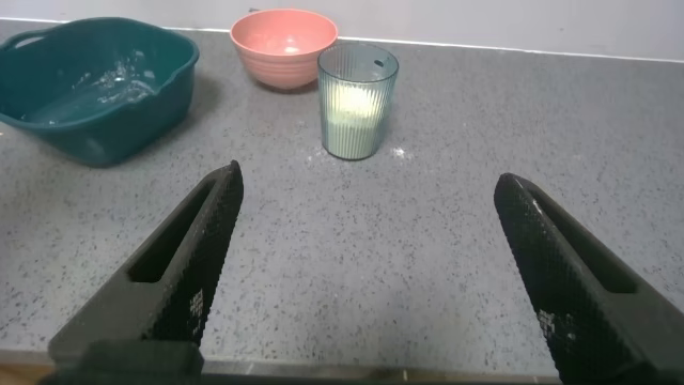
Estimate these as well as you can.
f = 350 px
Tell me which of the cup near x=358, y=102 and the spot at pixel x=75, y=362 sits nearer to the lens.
The spot at pixel x=75, y=362, by the look of it.
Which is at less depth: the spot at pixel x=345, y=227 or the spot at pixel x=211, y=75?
The spot at pixel x=345, y=227, it seems.
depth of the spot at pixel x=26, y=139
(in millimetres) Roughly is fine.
The depth is 415 mm.
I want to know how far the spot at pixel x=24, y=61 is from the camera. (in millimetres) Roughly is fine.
Its depth is about 400 mm.
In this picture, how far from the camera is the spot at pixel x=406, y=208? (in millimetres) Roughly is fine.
About 370 mm.
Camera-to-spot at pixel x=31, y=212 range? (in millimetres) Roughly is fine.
It's roughly 344 mm from the lens.
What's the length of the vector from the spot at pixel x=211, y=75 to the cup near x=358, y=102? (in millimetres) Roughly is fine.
Around 296 mm.
